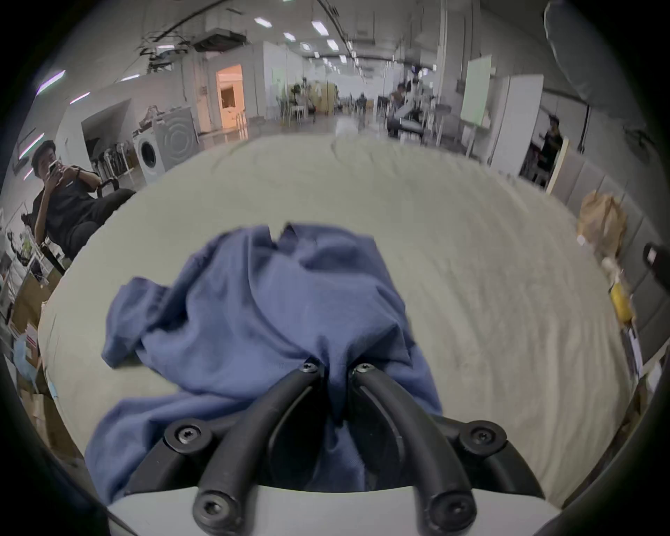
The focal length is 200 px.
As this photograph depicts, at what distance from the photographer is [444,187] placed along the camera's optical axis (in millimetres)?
419

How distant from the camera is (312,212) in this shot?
0.286m

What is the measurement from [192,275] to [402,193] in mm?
365

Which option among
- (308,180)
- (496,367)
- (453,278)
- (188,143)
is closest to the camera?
(496,367)

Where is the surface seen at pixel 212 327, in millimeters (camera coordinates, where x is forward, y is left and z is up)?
(125, 91, -43)

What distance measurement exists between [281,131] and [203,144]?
1.838 metres

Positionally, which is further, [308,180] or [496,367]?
[308,180]

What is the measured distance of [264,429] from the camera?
0.049 metres

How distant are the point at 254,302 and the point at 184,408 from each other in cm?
9.4

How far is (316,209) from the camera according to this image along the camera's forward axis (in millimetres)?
295

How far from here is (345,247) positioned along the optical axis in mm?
165

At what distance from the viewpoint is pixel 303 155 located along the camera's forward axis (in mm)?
494

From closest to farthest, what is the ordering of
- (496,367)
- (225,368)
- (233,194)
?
(225,368) < (496,367) < (233,194)

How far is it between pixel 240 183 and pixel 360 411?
42.7 cm

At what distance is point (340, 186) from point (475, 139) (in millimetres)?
4409

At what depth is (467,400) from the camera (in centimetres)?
12.3

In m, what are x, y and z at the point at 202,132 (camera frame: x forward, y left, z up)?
(4.374, 4.184, 4.320)

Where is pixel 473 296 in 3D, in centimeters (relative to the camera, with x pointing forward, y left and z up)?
(20.0, -16.5, -3.3)

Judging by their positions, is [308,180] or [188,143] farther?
[188,143]

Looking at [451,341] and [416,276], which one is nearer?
[451,341]

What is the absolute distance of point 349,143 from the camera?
632 millimetres

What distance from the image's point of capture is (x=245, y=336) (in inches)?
4.76

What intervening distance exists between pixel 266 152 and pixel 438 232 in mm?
533
